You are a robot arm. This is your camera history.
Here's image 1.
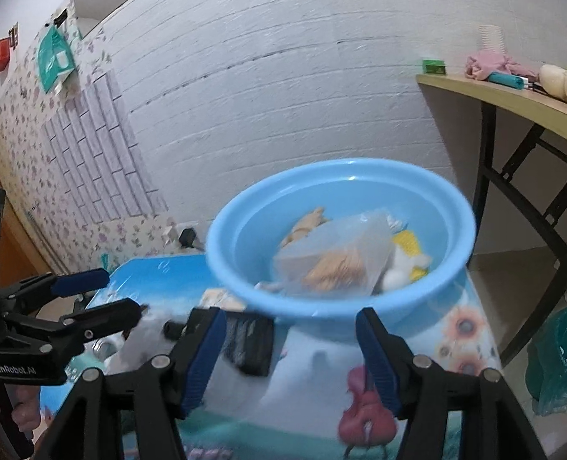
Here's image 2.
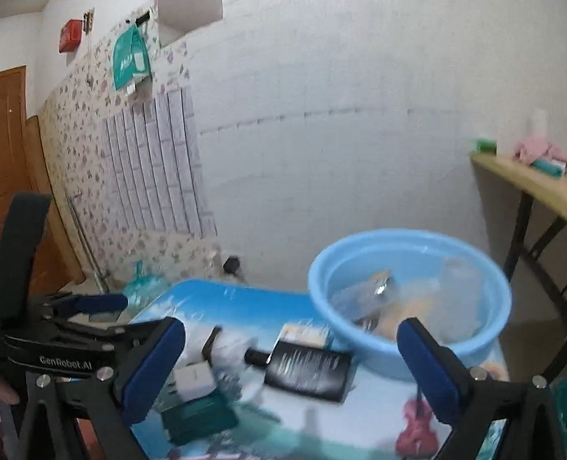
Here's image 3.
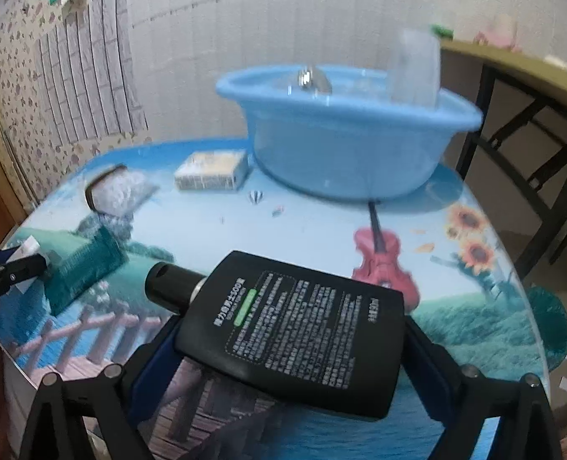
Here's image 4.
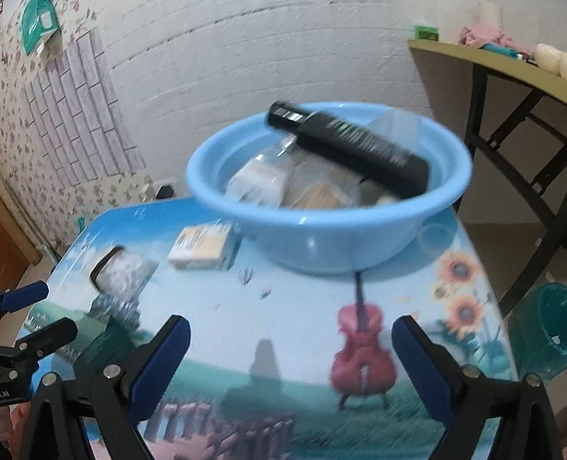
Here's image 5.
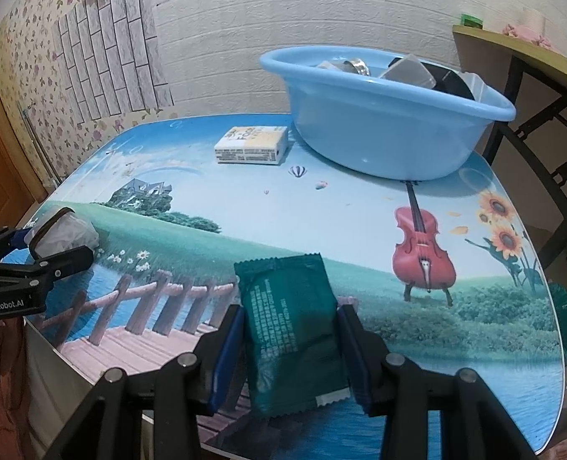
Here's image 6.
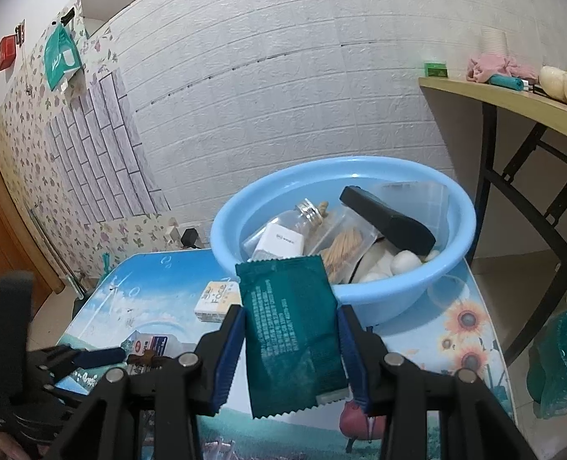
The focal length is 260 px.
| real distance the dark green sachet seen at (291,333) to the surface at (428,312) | 17.6cm. |
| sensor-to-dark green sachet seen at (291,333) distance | 10.6cm. |
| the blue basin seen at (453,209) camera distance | 20.3cm. |
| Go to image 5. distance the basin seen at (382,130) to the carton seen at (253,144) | 11.5cm. |
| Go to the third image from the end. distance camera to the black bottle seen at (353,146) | 15.4cm. |
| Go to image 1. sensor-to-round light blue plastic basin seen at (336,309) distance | 13.7cm. |
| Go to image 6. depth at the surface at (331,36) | 51.6cm. |
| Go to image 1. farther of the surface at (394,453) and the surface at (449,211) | The surface at (449,211). |
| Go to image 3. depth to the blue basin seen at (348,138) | 15.3cm. |
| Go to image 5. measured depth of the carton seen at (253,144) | 22.4cm. |
